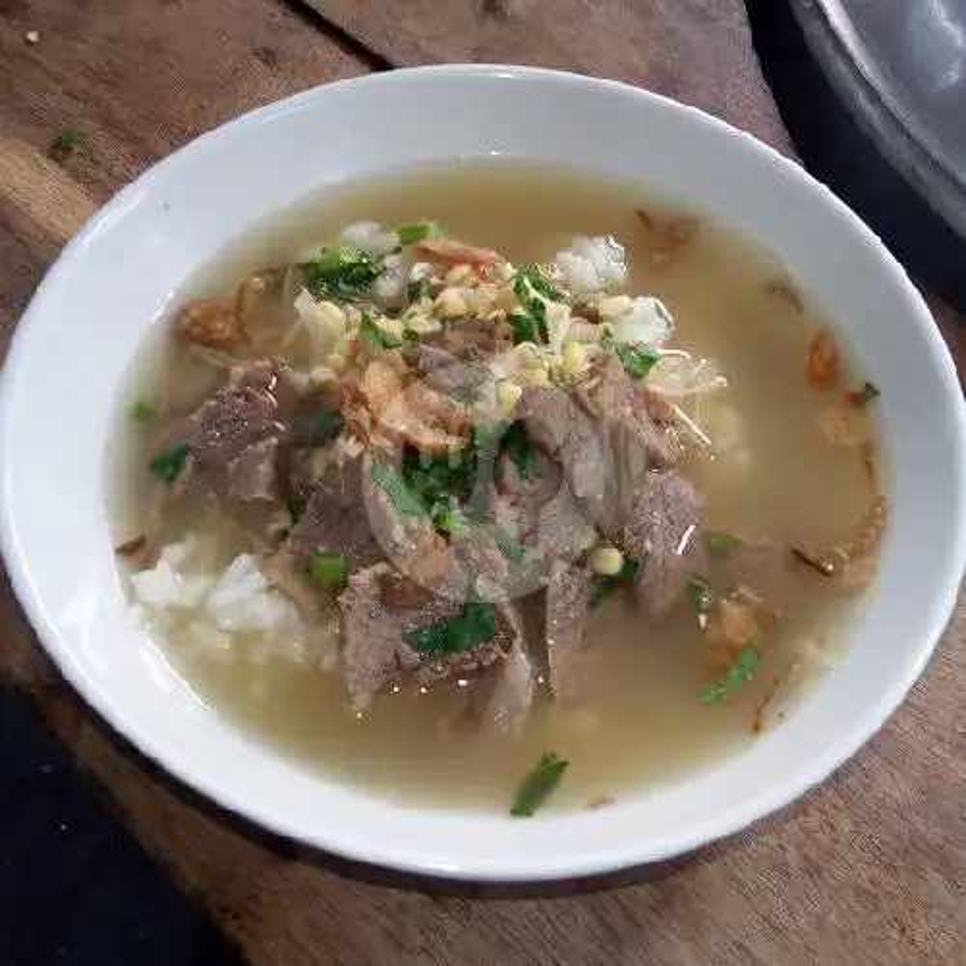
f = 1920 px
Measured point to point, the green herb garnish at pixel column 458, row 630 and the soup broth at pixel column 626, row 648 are 3.7 cm apart.
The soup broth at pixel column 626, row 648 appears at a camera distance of 39.1 cm.
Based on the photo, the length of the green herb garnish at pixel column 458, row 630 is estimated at 1.7 cm.
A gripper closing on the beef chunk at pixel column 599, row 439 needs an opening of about 2.0 cm.
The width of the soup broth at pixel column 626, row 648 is 15.7 cm.
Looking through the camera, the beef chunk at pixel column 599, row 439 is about 38.5 cm away.
